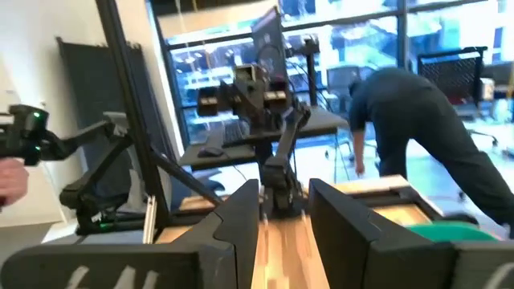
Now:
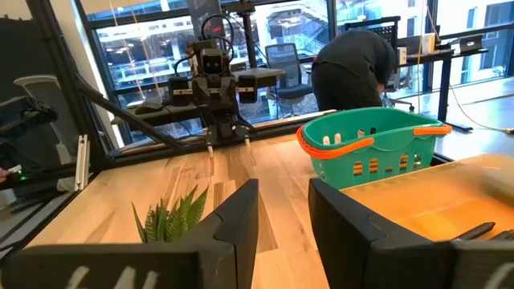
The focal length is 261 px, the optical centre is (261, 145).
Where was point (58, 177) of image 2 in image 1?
[131, 229]
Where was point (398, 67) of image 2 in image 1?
[481, 100]
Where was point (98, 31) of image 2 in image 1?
[172, 51]
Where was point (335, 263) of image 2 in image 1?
on the gripper
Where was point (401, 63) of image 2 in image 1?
[484, 97]
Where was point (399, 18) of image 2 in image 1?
[486, 47]
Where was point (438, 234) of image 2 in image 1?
out of view
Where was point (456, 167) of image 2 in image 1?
out of view
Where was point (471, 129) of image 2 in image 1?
out of view
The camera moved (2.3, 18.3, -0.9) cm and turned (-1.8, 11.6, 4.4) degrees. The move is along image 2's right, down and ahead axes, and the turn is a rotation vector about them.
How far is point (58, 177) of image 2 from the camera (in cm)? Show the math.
In image 1: (131, 229)
Lens distortion: small
Corrected for the turn = (131, 229) rotated by (1.8, -11.6, -4.4) degrees = (66, 244)
Shift in y = 244 - 177 = 67 px
Pixels from centre = 244 - 145 = 99 px
Depth = (focal length × move down - pixels from centre × move ahead) / shift = (261 × 18.3 - 99 × (-0.9)) / 67 = (4776.3 - (-89.1)) / 67 = 4865.4 / 67 = 72.6 cm
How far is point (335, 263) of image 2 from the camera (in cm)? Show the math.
In image 1: it moves with the camera, so can't triangulate
Depth ≈ 7.8 cm
